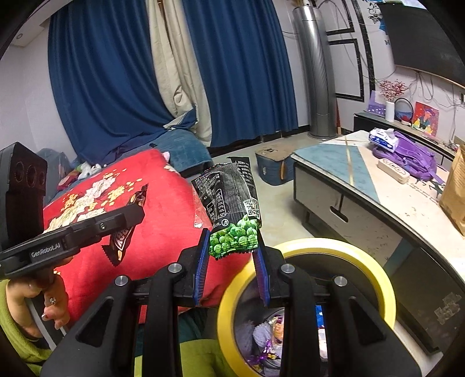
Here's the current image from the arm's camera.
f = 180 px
How much is the width of the black-and-green pea snack bag? -> 1.4 inches
depth from camera for the black-and-green pea snack bag -> 4.6 inches
